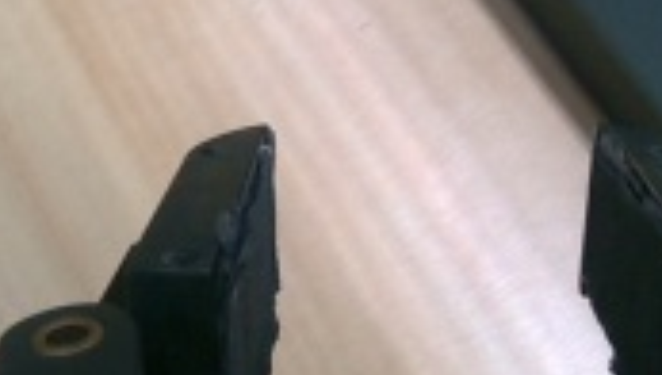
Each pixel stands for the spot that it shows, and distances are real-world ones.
From the point at [331, 323] to the point at [403, 197] it is 3.7 centimetres.
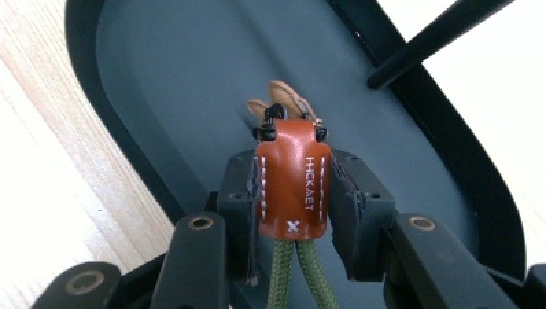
From the point at [312, 50] to the point at [25, 264] it is 20.8 centimetres.
